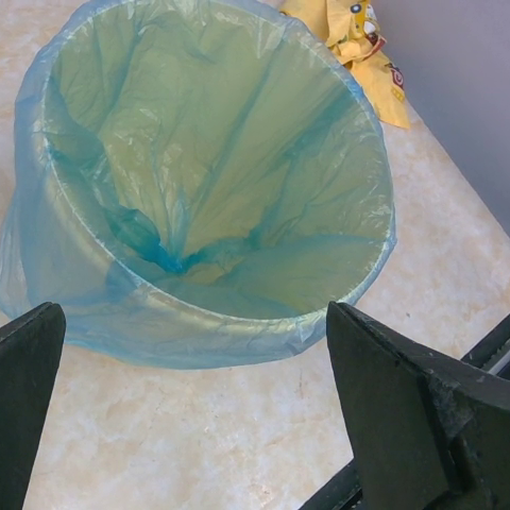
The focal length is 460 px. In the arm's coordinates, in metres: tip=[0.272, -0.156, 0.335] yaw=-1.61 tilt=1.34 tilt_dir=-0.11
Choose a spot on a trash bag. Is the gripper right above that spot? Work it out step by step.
Trash bag: pixel (200, 222)
Spot straight below the gripper: (86, 423)
Gap right in the picture ≈ 0.087 m
Gap up in the picture ≈ 0.191 m
Picture right, in the arm's axes = (cos(yaw), sin(yaw)) = (cos(-1.61), sin(-1.61)) = (-0.039, -0.999)
Picture up, in the arm's axes = (-sin(yaw), cos(yaw)) = (0.999, -0.039)
Move = gap right · picture right + gap up · picture up = 0.087 · (-0.039, -0.999) + 0.191 · (0.999, -0.039) = (0.187, -0.094) m
New position = tip + move = (0.272, -0.156) + (0.187, -0.094) = (0.459, -0.250) m
Length of the move = √(0.187² + (-0.094)²) = 0.209 m
Lined up (within 0.02 m)? 0.209 ≥ 0.02, so no
